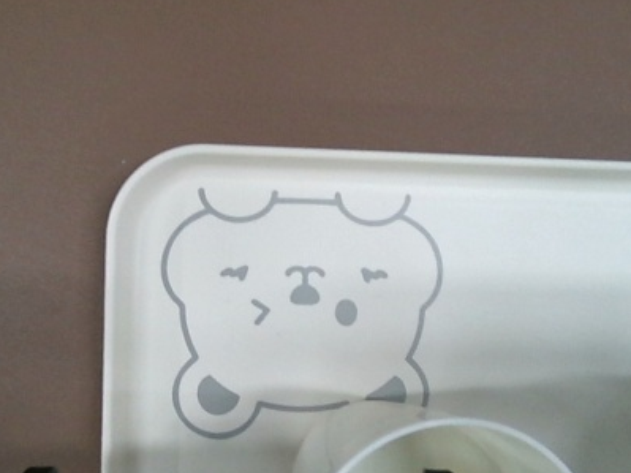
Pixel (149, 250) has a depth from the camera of 22 centimeters.
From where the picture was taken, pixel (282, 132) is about 23 centimeters away.
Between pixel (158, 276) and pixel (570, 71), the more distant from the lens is pixel (570, 71).
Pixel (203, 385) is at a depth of 21 centimeters.
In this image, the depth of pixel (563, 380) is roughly 23 centimeters.
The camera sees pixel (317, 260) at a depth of 22 centimeters.
